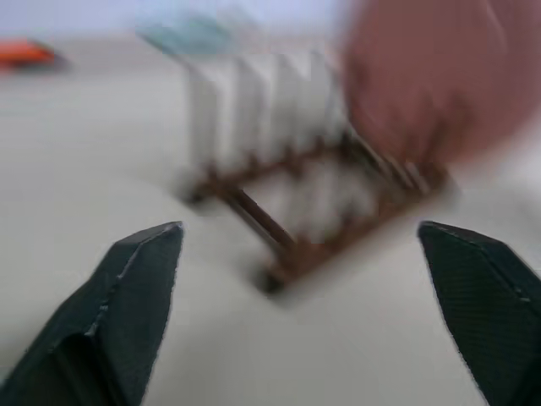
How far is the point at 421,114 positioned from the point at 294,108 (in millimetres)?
183

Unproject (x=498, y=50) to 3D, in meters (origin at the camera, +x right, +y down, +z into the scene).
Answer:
(0.145, -0.098, 0.209)

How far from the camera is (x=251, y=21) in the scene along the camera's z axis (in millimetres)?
705

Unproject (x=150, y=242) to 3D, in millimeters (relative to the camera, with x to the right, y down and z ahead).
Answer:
(-28, 9, 79)

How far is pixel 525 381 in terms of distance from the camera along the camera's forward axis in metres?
0.061

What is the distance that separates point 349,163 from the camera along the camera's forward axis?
32.0cm

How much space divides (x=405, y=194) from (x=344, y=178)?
0.055m

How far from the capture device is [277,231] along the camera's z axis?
8.86 inches

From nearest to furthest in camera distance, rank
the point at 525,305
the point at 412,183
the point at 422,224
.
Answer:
the point at 525,305 → the point at 422,224 → the point at 412,183

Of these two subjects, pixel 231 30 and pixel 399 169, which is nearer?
pixel 399 169

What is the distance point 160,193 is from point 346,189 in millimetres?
154

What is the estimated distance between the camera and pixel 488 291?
0.069 m

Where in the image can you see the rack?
(313, 229)

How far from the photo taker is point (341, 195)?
283 millimetres

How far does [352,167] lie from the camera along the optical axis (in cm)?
32.4

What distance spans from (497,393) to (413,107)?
0.239 metres

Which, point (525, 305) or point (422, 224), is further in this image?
point (422, 224)

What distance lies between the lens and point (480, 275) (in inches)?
2.82
